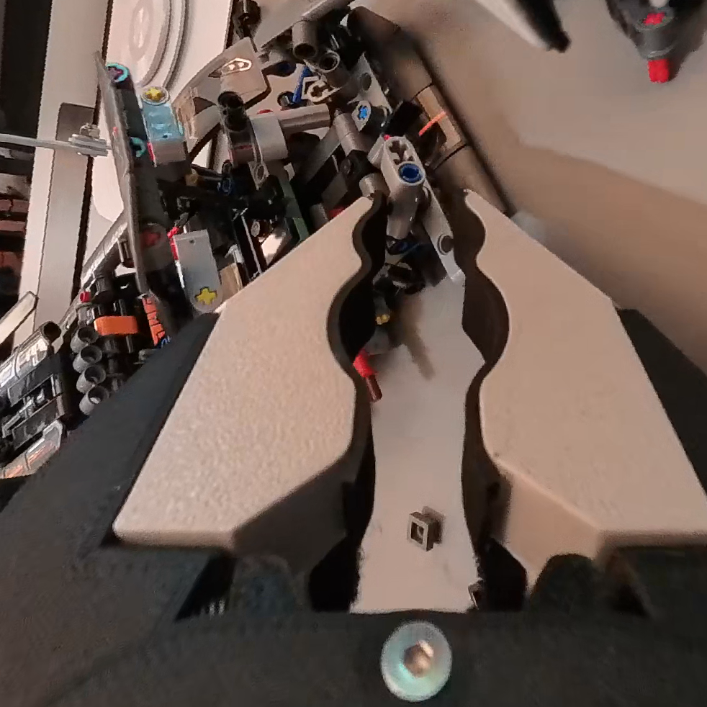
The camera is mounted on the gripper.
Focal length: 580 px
**Question:** Depth to the spot at pixel (605, 489), please. A rough figure will do.
**Answer:** Maybe 7 cm.

**Question:** Distance between the spot at pixel (130, 294) and the spot at pixel (302, 435) please
A rough figure will do.
**Answer:** Somewhere around 19 cm.

**Question:** Which has the larger distance to the camera, the spot at pixel (407, 634) or the spot at pixel (69, 278)?
**Answer:** It would be the spot at pixel (69, 278).

